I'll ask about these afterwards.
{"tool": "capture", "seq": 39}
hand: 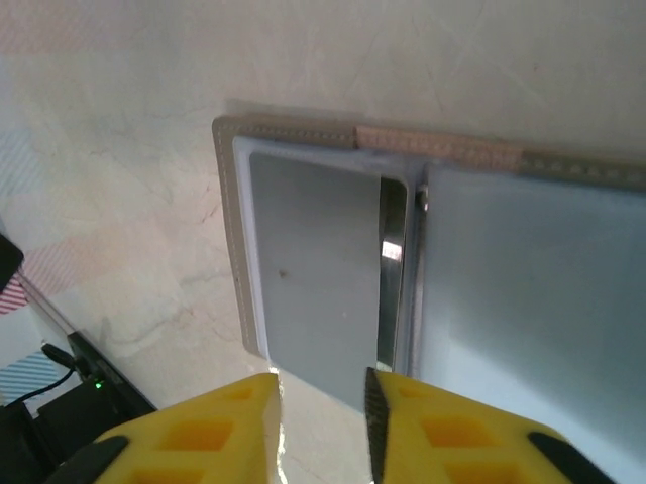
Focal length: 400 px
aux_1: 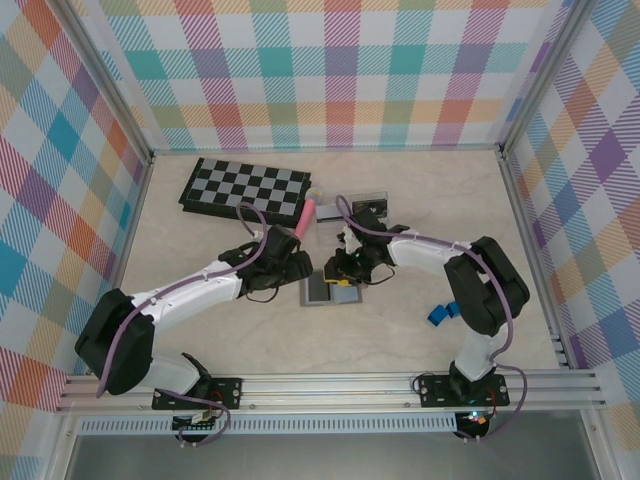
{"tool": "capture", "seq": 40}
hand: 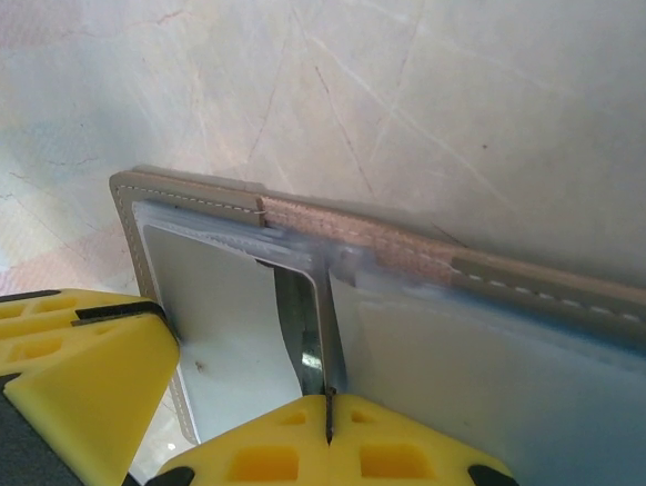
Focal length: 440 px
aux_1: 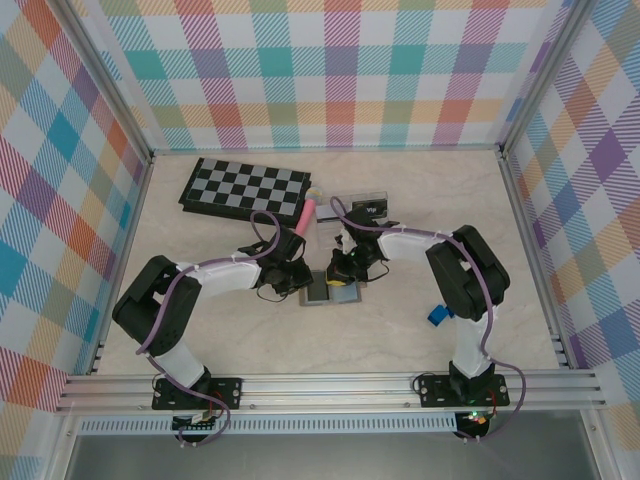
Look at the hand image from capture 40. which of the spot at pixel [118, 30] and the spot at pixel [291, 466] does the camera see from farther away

The spot at pixel [118, 30]

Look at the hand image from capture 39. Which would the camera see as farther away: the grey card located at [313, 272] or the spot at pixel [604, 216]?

The grey card located at [313, 272]

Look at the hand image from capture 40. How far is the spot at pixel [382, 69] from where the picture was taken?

2.5 inches

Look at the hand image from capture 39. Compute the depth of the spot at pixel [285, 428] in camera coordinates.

8.1 inches

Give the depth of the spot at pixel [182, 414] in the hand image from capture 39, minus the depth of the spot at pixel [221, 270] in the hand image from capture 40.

-1.2 inches

